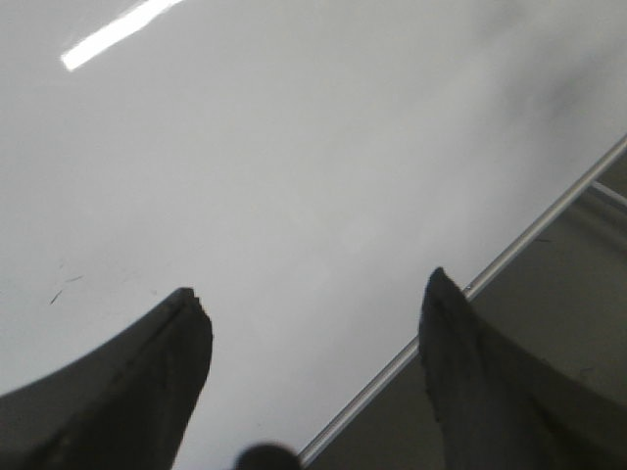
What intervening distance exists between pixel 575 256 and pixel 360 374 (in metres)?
0.987

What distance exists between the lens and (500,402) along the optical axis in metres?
0.079

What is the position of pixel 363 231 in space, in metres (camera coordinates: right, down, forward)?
(0.046, 0.017, 0.444)

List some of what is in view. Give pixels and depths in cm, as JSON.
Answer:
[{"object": "silver aluminium rail", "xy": [509, 258], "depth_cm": 53.0}]

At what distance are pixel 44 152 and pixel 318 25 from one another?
22.1 cm

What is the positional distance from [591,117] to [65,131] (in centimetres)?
52.7

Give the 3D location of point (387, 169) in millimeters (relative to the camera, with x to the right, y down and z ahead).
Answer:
(67, -40, 440)

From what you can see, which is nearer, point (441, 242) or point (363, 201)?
point (363, 201)

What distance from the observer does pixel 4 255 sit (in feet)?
1.040

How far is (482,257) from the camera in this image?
0.517 meters

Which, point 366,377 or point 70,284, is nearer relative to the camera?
point 70,284

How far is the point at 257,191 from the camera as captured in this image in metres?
0.391

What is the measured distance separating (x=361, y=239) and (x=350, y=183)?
5.5cm

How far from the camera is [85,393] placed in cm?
7.3

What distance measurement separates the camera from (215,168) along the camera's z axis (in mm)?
371

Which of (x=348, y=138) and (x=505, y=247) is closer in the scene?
(x=348, y=138)

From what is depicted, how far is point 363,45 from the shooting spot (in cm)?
40.4

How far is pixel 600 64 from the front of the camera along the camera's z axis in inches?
20.76
